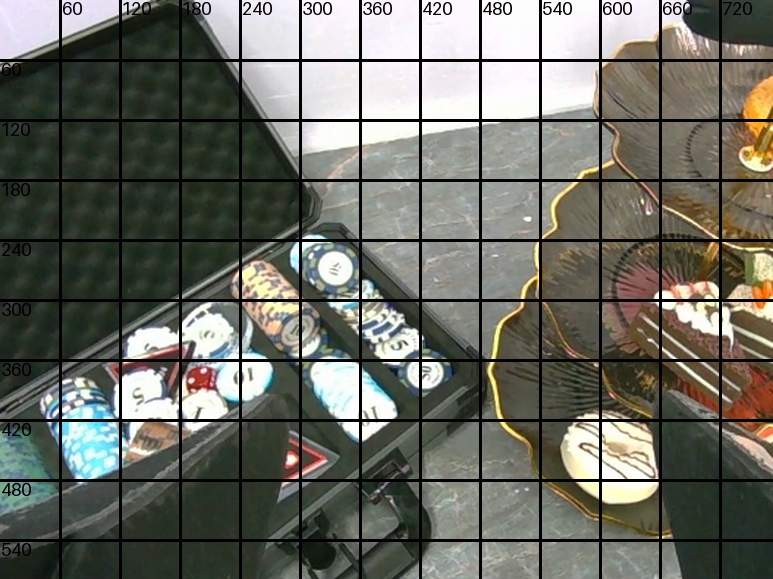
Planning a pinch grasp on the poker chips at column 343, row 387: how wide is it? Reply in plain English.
38 mm, roughly.
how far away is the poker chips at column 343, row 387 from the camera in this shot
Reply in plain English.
The depth is 453 mm.
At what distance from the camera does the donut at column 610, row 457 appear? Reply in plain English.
Approximately 414 mm.
